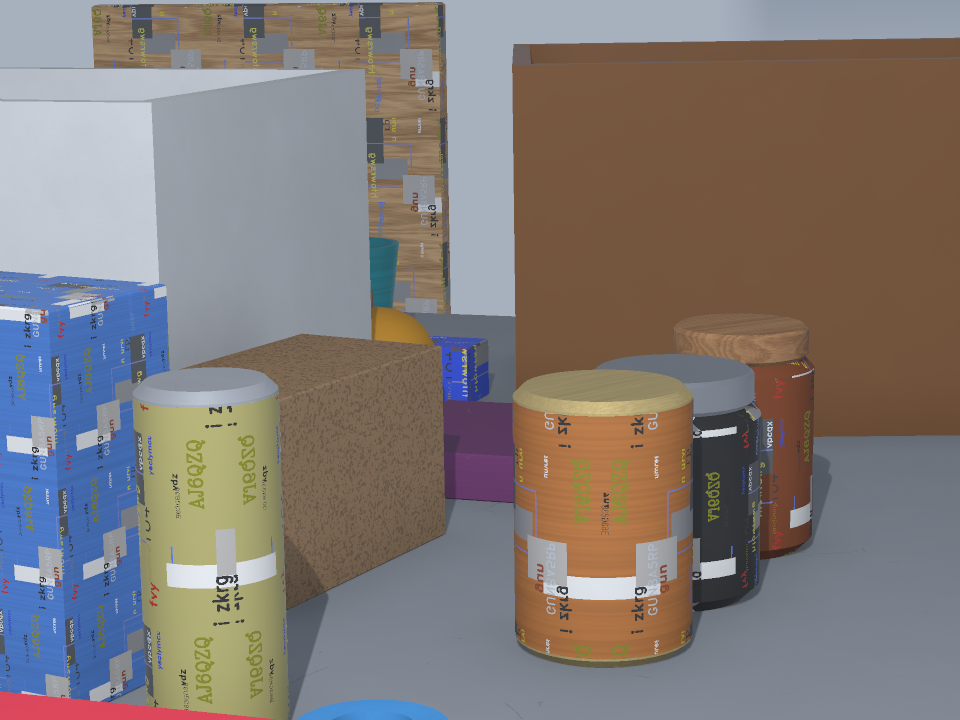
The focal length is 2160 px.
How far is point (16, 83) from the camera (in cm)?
128.0
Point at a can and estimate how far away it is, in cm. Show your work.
Location: (212, 541)
Opposite edges: (139, 547), (283, 542)
Size in pixels = √((283 - 139)² + (547 - 542)²) = 144 px
True size ≈ 5.2 cm
Distance from the camera = focal length × true size / size in pixels = 2160 × 5.2 / 144 = 78.0 cm
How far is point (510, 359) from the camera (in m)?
1.523
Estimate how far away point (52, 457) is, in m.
0.803
